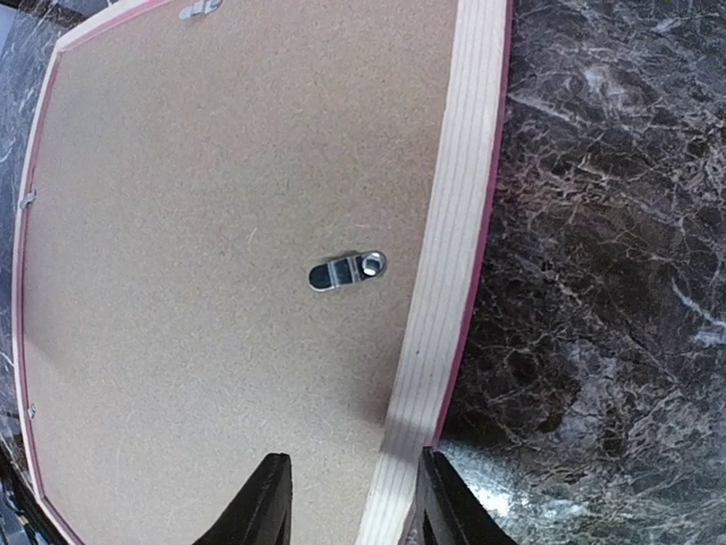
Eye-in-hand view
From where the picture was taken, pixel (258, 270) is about 13 centimeters away.
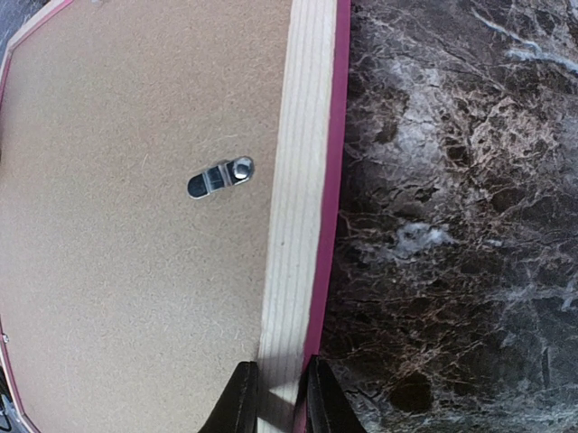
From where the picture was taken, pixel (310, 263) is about 8 centimeters away.
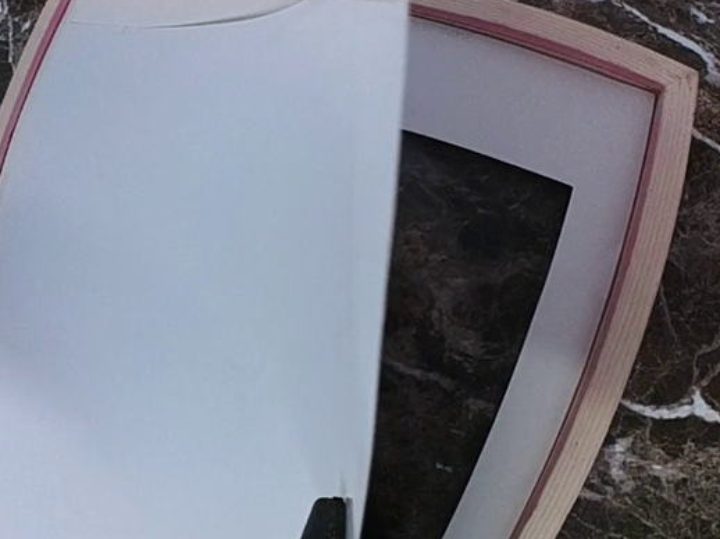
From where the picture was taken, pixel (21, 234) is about 21 centimeters away.
